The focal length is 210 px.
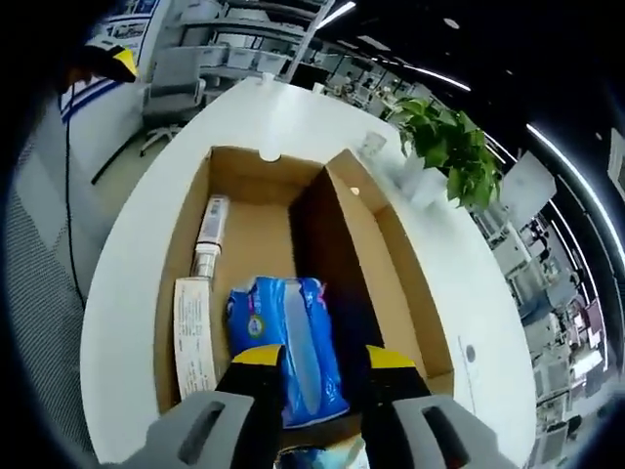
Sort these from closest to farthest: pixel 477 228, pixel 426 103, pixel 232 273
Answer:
1. pixel 232 273
2. pixel 426 103
3. pixel 477 228

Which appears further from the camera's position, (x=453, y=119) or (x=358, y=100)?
(x=358, y=100)

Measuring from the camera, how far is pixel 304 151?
0.456 meters

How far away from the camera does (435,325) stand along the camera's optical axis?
0.792ft

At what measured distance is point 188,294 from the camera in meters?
0.124

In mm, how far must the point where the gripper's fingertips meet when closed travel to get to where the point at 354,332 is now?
43

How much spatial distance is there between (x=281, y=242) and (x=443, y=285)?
33.8 cm

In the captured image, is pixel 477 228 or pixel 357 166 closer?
pixel 357 166

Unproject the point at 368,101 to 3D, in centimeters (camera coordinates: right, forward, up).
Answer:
(126.1, 452.5, 415.3)

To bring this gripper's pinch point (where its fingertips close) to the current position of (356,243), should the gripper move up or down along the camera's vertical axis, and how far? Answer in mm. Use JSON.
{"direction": "up", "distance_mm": 62}

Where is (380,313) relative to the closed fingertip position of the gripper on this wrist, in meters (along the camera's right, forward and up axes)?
(0.037, 0.035, 0.003)

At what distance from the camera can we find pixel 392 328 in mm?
175

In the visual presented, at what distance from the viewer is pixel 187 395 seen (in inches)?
3.32

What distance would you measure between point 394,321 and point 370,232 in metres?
0.134

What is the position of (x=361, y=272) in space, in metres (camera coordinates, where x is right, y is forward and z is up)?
(0.033, 0.174, -0.018)

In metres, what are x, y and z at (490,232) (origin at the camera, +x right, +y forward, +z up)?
(2.435, 2.267, 0.273)

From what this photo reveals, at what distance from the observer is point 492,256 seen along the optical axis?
70.0cm

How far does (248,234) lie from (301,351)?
0.170 metres

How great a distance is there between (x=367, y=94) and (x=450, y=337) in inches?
246.28

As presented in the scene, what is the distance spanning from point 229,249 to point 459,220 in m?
0.818

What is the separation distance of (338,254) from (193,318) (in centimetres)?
14.4

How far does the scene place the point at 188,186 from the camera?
0.258m

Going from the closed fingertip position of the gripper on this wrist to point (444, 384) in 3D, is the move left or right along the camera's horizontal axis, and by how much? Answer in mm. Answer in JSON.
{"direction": "right", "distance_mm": 128}

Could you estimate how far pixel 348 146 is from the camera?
60.6 centimetres

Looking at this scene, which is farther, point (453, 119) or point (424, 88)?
point (424, 88)

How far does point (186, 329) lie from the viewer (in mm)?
110

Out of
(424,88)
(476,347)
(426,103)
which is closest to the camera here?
(476,347)
